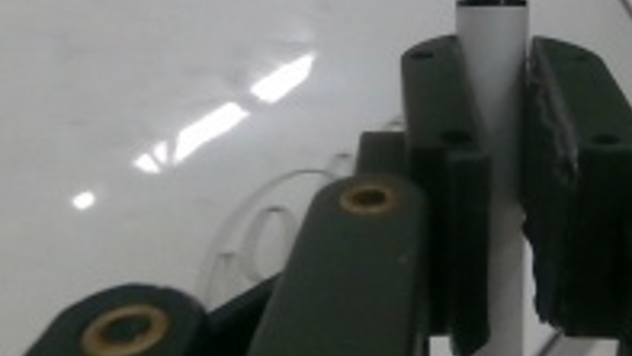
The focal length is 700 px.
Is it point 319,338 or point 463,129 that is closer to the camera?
point 319,338

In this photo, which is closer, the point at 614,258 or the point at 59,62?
the point at 614,258

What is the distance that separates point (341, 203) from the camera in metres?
0.080

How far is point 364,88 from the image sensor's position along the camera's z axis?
256mm

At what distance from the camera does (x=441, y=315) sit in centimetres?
8.6

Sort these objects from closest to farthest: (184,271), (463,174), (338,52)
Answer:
(463,174) → (184,271) → (338,52)

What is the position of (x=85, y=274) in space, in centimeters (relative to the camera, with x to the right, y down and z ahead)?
(-6.1, 2.6, 20.4)

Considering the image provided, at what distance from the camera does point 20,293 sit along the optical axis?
7.78 inches

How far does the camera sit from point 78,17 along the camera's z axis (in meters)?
0.223

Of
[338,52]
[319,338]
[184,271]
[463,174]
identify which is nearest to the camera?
[319,338]

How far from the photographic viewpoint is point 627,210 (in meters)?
0.081

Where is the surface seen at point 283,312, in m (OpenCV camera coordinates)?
(-0.003, 0.012, 0.065)

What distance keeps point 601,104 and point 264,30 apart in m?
0.171

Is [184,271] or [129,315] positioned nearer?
[129,315]

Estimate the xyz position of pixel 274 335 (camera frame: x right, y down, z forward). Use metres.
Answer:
(-0.003, 0.014, 0.062)

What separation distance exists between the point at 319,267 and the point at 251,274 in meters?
0.153

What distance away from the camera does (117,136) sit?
0.218m

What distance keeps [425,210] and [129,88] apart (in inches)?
6.40

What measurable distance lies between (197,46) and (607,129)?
17.2 cm

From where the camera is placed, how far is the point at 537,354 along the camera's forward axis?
0.253 m

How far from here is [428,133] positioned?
0.290ft

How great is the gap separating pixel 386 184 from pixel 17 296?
0.475 ft

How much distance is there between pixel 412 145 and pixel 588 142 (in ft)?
0.072
